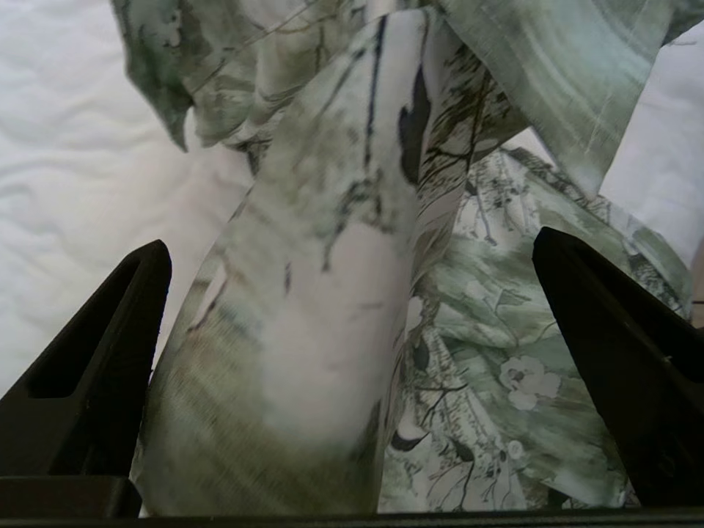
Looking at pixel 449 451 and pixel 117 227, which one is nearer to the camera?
pixel 449 451

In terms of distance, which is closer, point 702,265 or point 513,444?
point 513,444

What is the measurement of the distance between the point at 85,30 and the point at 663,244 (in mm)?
544

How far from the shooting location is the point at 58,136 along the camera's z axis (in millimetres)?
414

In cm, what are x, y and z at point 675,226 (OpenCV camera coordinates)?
(25.4, -2.9, 40.2)

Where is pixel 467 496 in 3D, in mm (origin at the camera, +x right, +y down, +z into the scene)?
(73, 149, 310)

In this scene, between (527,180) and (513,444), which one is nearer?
(513,444)

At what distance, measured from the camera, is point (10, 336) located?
14.28 inches

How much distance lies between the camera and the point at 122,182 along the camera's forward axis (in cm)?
40.0

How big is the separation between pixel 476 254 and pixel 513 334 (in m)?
0.064

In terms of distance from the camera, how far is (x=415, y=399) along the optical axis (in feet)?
1.084

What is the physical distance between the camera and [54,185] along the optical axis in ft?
1.313

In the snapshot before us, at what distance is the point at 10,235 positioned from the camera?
1.271ft

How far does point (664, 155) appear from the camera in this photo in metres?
0.415

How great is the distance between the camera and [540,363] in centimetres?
33.6

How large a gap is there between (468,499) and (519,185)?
0.766 ft

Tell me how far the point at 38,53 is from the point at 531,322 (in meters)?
0.504

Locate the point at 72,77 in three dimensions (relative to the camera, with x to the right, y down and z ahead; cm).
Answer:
(-26.5, -17.7, 43.2)

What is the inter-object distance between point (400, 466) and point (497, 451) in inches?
2.52

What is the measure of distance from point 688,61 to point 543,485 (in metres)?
0.380

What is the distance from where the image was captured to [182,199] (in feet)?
1.287
